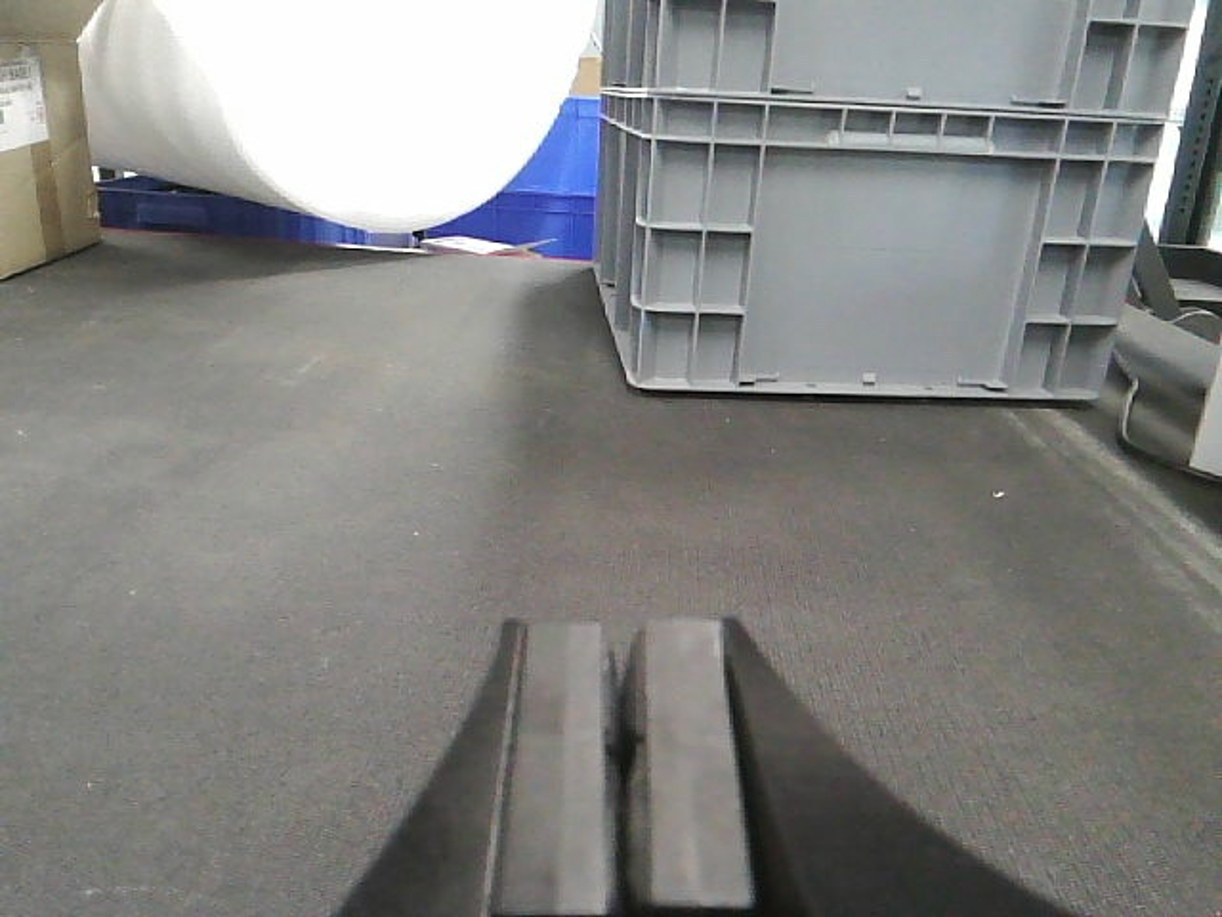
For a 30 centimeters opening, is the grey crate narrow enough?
yes
